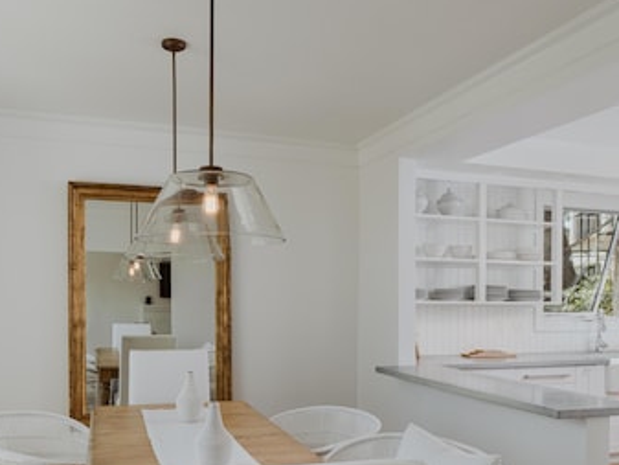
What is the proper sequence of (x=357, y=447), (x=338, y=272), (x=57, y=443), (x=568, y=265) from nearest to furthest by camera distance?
1. (x=357, y=447)
2. (x=57, y=443)
3. (x=338, y=272)
4. (x=568, y=265)

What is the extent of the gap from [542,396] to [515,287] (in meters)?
2.57

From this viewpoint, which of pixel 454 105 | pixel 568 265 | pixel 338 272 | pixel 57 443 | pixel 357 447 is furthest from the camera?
pixel 568 265

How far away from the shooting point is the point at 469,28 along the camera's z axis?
271cm

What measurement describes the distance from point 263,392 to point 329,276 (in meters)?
0.99

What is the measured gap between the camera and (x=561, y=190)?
533 cm

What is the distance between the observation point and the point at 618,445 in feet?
15.9

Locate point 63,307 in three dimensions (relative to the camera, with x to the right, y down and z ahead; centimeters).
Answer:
(-160, 49, 383)

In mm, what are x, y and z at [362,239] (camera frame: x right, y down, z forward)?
(394, 67, 4577)

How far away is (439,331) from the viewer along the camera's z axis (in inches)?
199

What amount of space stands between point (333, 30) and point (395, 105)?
43.7 inches

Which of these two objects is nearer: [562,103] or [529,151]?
[562,103]

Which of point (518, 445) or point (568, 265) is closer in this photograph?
point (518, 445)

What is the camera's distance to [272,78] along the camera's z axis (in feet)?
10.8

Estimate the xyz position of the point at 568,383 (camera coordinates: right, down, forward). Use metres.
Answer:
(1.98, 1.16, 4.63)

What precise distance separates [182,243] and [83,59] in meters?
1.33

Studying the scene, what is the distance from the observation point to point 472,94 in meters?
3.34

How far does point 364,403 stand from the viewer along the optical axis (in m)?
4.41

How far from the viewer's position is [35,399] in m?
3.70

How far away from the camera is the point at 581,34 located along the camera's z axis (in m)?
2.65

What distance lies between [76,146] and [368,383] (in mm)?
2609

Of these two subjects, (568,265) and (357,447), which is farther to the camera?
(568,265)

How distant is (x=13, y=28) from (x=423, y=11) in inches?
68.6
